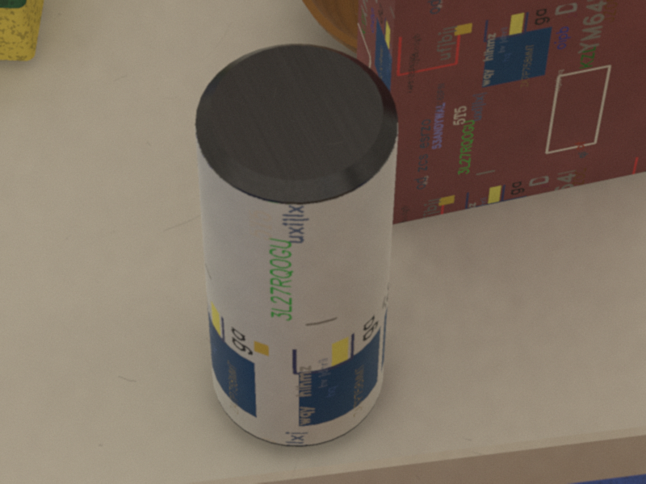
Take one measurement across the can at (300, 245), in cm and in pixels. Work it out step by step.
Actual size ≈ 5.1 cm
Endpoints: (203, 245), (390, 245)
Size in pixels = 390 − 203 = 187 px
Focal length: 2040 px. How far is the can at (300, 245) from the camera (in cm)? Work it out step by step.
Depth = focal length × actual size ÷ size in pixels = 2040 × 5.1 ÷ 187 = 55.6 cm
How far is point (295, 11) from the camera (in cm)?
72.7
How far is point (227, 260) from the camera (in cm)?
55.2
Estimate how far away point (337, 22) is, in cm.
71.1
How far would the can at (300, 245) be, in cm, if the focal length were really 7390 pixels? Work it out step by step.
Depth = focal length × actual size ÷ size in pixels = 7390 × 5.1 ÷ 187 = 201.5 cm
